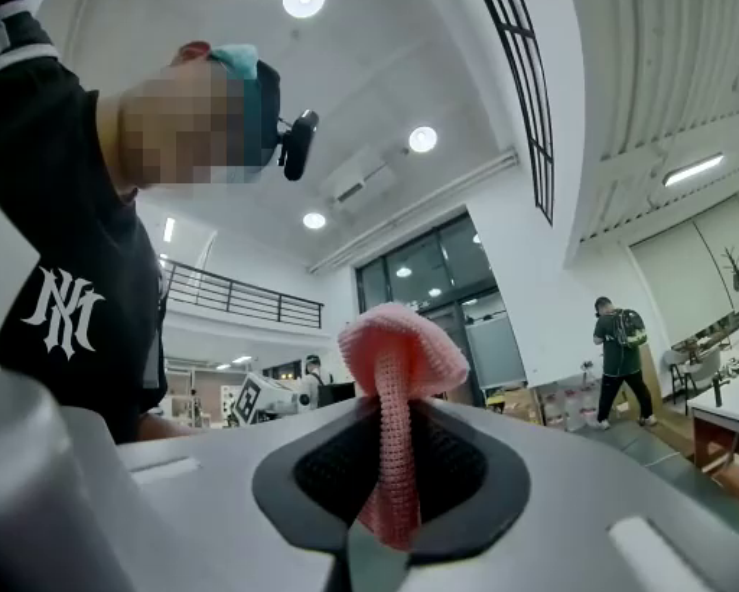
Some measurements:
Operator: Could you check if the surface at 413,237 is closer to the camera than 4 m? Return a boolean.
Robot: false
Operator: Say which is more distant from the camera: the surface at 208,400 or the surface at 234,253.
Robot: surface at 208,400
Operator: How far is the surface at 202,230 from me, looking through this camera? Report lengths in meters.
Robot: 5.08
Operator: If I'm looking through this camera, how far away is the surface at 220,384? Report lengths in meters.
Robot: 7.52
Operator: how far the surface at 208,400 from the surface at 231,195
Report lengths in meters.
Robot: 7.22
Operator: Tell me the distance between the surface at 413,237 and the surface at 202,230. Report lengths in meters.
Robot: 5.63
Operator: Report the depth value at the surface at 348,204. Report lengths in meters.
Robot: 5.13
